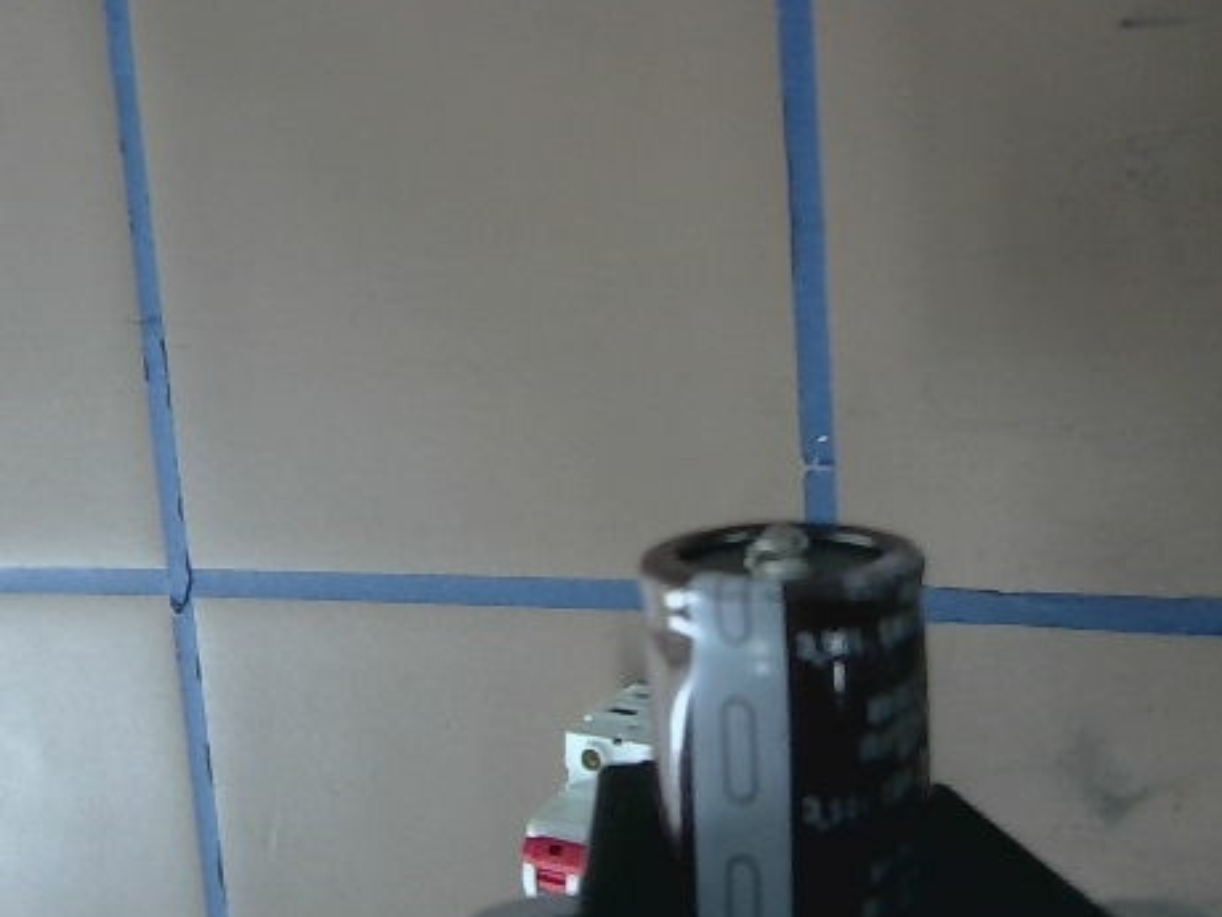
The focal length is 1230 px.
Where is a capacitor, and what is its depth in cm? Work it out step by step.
Location: (782, 625)
Edges: (660, 781), (928, 774)
Span in the image = sqrt((928 - 660)**2 + (781 - 774)**2) = 268 px
Actual span ~ 2.8 cm
Distance from the camera = focal length * actual span / span in the image = 1230 * 2.8 / 268 = 12.9 cm
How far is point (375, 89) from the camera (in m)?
0.39
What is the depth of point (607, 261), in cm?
37.4
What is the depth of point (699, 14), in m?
0.35
